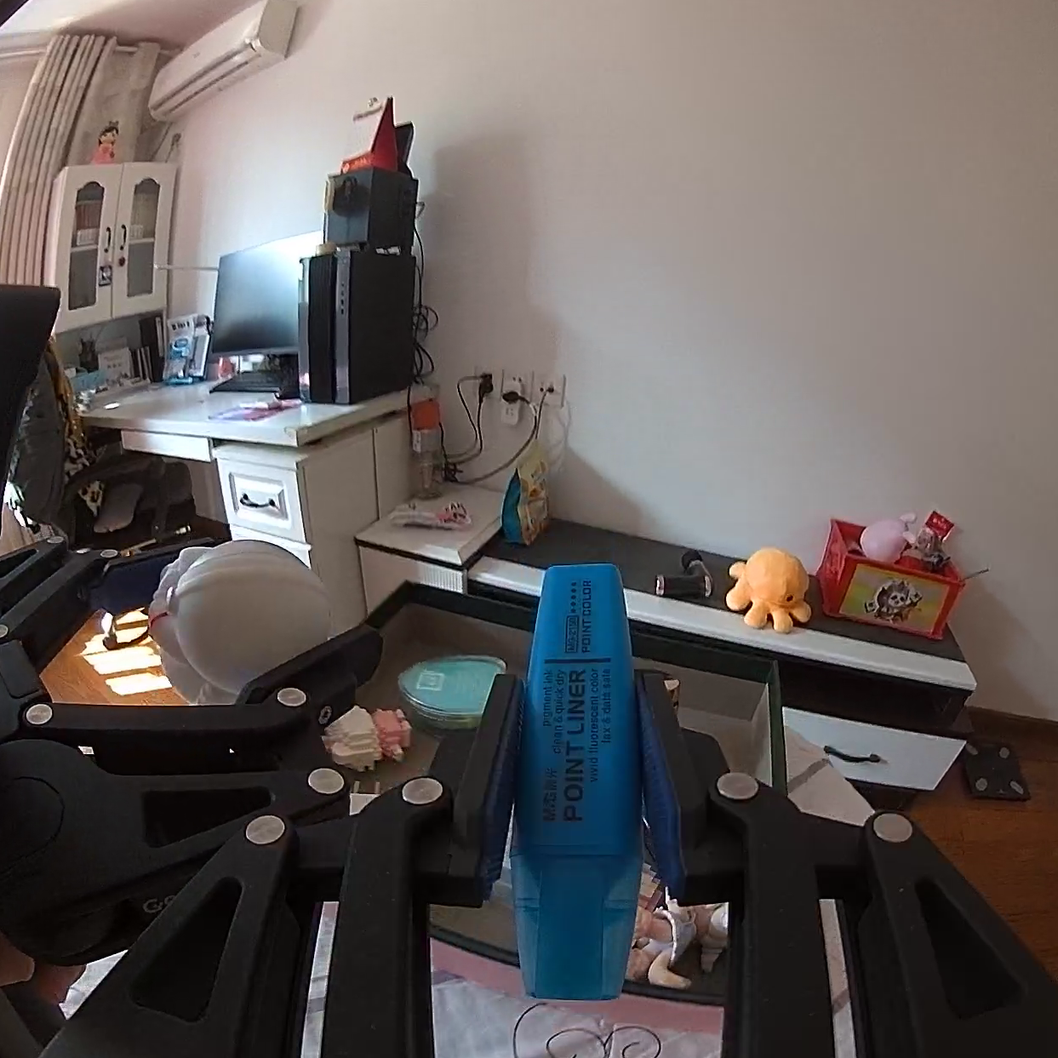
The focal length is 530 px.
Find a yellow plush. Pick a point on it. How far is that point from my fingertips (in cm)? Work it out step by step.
Where the fingertips would meet: pixel (579, 705), depth ≈ 12.9 cm
Yellow plush: pixel (770, 582), depth ≈ 104.4 cm
Forward = object depth - fingertip depth = 104.4 - 12.9 = 91.5 cm
Right of the fingertips ≈ 40.8 cm
Down from the fingertips ≈ 0.8 cm
Distance = √(forward² + right² + down²) = √(91.5² + 40.8² + 0.8²) = 100.2 cm
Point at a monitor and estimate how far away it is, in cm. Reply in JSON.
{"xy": [260, 279], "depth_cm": 120.9}
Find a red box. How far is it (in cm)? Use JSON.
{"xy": [889, 594], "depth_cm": 104.8}
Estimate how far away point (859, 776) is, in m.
1.053
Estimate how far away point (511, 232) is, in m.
1.153
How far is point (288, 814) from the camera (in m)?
0.077
